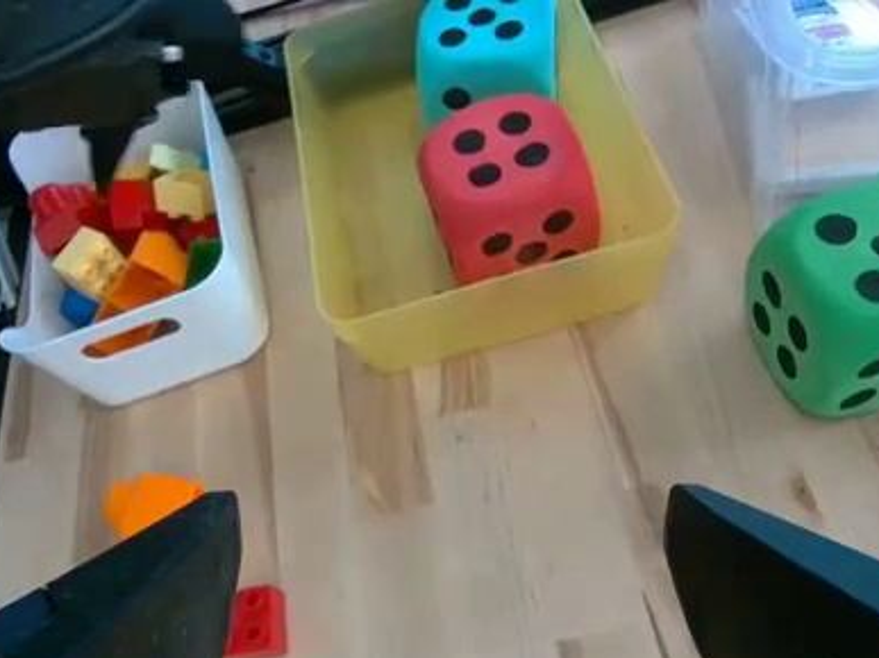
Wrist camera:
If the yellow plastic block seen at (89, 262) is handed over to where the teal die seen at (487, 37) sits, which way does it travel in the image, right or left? right
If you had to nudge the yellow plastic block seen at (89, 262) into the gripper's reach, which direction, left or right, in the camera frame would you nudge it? right
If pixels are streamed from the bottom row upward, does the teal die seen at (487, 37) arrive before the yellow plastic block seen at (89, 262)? no
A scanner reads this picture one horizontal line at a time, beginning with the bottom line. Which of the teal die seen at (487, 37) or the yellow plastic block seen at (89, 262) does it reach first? the yellow plastic block
